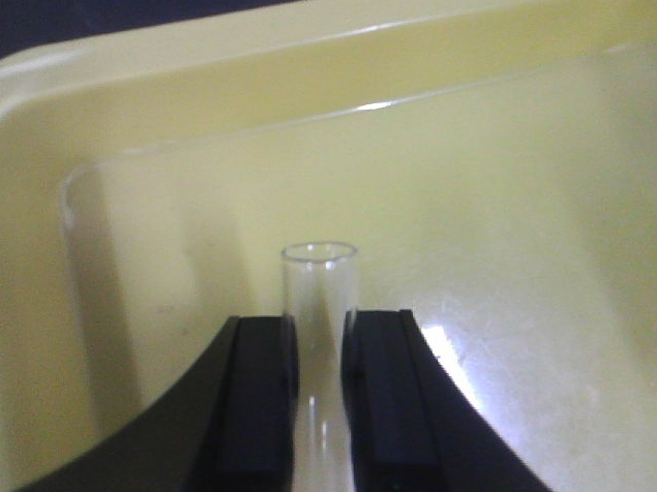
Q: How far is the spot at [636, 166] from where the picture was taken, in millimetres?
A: 194 mm
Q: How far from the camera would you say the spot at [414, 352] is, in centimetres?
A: 9.6 cm
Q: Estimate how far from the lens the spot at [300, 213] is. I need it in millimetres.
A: 178 mm
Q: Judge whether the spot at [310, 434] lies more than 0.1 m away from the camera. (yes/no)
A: Yes
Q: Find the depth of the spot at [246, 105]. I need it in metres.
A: 0.170 m
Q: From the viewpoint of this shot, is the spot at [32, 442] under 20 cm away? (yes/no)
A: Yes
